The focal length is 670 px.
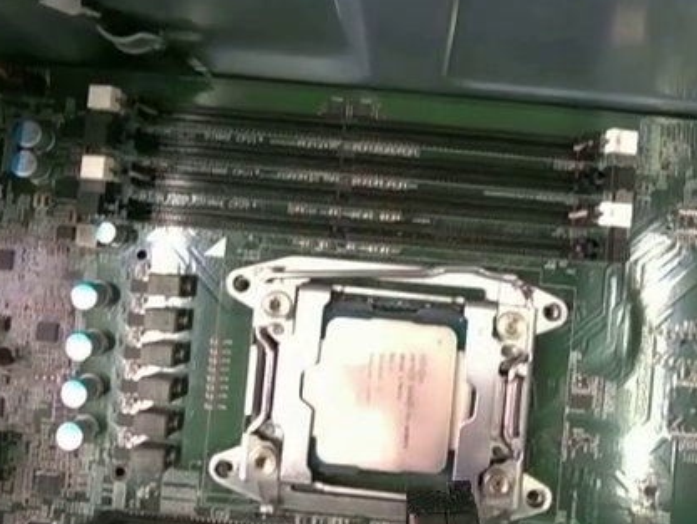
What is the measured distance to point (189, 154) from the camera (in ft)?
0.67

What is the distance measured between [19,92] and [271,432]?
13.1 cm

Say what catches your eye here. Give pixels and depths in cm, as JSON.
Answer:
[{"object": "glossy green circuit board", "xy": [691, 385], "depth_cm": 19.2}, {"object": "thin silver square-framed cpu cover", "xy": [508, 367], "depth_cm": 19.1}]

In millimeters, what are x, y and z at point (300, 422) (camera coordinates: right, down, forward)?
(-14, 47, 196)

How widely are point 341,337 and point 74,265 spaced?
0.282 feet

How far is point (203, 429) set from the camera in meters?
0.20

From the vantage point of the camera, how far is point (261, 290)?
20.0 centimetres

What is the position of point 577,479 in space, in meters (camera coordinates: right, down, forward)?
(0.069, 0.065, 0.194)

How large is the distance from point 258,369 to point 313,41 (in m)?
0.10

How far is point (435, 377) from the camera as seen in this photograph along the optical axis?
191 millimetres

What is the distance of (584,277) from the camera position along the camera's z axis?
19.6 cm

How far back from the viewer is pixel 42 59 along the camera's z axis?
0.21 m

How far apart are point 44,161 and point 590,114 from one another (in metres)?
0.17

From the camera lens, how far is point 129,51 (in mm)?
192

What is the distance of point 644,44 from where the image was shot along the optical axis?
149mm
